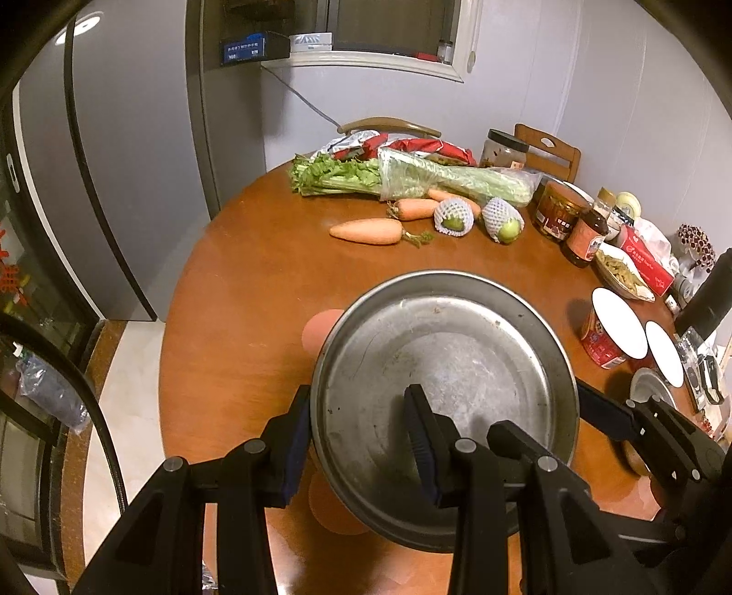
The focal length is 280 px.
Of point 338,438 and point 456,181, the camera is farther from point 456,181.
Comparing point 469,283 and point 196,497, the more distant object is point 469,283.
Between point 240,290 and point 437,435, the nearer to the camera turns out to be point 437,435.
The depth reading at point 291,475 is 7 cm.
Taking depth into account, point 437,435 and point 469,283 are 9 cm apart.
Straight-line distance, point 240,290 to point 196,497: 25 cm.
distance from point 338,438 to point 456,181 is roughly 39 cm
